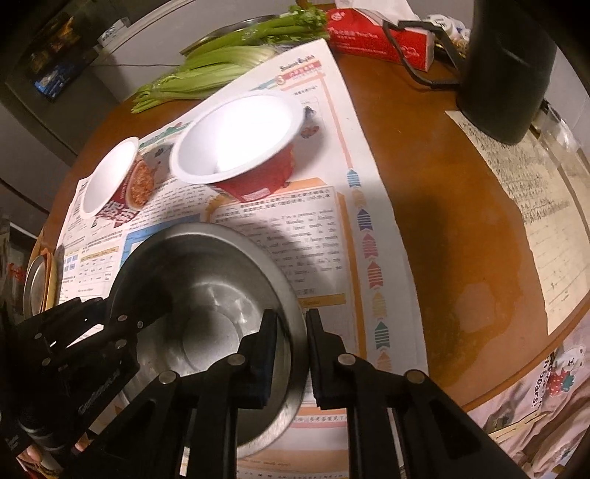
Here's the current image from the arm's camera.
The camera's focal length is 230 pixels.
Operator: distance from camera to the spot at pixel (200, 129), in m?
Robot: 0.164 metres.
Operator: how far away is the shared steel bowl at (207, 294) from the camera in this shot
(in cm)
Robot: 15.4 centimetres.
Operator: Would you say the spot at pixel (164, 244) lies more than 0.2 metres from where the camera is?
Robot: No.
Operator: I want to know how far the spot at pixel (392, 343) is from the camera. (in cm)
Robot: 12.4 centimetres.
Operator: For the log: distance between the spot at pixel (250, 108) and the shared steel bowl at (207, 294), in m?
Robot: 0.161 metres.
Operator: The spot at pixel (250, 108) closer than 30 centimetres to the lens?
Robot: Yes.
